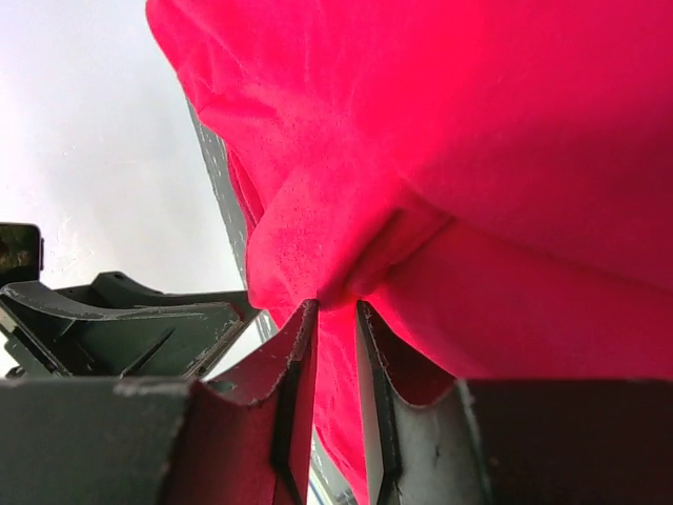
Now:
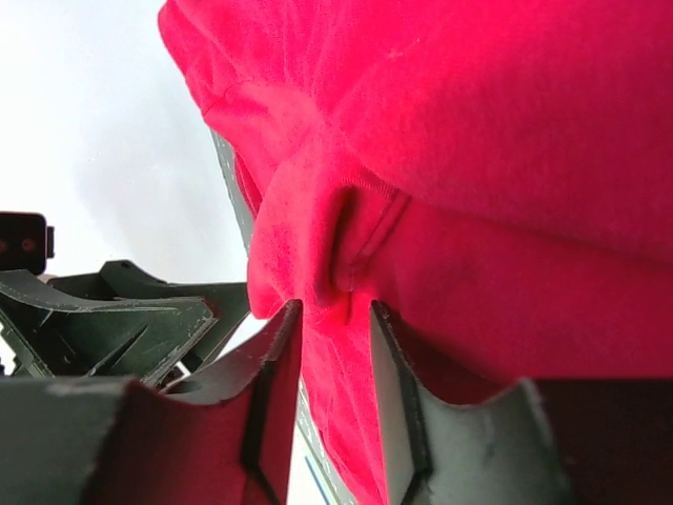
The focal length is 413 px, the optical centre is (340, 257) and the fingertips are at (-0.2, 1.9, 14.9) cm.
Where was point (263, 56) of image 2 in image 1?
[278, 60]
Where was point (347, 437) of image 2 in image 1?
[350, 434]
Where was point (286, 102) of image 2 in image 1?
[301, 108]
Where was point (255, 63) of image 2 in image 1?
[267, 66]
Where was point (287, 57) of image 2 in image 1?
[310, 66]
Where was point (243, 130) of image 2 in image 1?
[245, 130]
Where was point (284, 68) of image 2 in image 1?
[305, 77]
